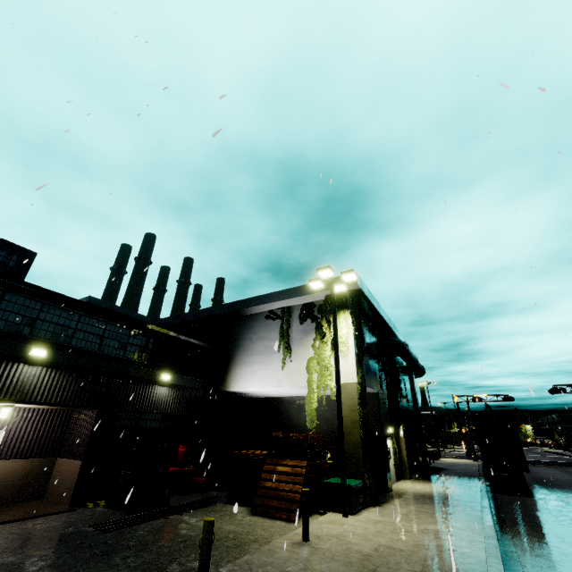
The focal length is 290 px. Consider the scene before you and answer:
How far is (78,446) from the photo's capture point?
39.7ft

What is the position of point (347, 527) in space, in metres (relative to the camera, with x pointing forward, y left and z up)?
(9.22, -1.97, -7.79)

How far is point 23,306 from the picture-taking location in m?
11.1

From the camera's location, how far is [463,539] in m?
8.48

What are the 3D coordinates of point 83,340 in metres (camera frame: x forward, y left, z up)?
(12.70, 8.99, -2.40)

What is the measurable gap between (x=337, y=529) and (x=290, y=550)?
2478 mm

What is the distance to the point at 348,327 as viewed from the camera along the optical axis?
597 inches

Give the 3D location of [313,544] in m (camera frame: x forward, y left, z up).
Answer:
(7.75, -0.74, -7.01)

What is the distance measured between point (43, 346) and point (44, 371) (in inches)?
38.1

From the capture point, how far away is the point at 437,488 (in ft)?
54.4

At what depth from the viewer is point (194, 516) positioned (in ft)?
34.5

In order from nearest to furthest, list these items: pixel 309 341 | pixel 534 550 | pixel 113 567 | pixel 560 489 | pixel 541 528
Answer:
pixel 113 567 < pixel 534 550 < pixel 541 528 < pixel 309 341 < pixel 560 489

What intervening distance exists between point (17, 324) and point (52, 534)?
716 cm

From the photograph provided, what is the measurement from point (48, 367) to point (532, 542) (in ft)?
59.6

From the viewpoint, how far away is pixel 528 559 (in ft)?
26.1

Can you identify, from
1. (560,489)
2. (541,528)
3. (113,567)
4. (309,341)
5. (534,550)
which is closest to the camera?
(113,567)

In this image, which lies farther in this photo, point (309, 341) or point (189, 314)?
point (189, 314)

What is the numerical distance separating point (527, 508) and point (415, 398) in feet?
53.0

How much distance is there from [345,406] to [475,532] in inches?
235

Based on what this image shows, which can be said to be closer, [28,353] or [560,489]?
[28,353]

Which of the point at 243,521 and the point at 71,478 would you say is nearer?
the point at 243,521

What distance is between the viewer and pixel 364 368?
17156mm

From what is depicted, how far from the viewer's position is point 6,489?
36.1 ft
